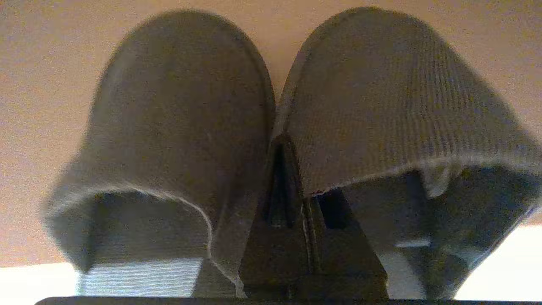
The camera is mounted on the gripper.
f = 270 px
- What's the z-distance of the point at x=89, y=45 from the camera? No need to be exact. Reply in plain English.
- Along the camera's viewing axis, the point at x=89, y=45 is 18cm out.
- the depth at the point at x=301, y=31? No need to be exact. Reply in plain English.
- The estimated depth of the point at x=301, y=31 from the camera is 18cm.
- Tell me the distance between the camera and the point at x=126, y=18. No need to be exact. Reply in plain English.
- The z-distance from the camera to the point at x=126, y=18 is 18cm.
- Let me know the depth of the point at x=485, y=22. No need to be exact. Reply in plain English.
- The point at x=485, y=22 lies at roughly 19cm from the camera.
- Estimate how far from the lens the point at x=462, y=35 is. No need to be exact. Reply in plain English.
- The estimated depth of the point at x=462, y=35 from the camera is 19cm.
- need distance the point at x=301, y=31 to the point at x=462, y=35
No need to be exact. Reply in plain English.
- The point at x=462, y=35 lies at a distance from the point at x=301, y=31 of about 11cm.
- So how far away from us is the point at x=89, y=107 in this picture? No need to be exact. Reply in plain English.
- Seen from the camera, the point at x=89, y=107 lies at a depth of 17cm.
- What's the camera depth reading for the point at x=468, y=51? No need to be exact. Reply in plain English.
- The point at x=468, y=51 has a depth from the camera of 19cm.
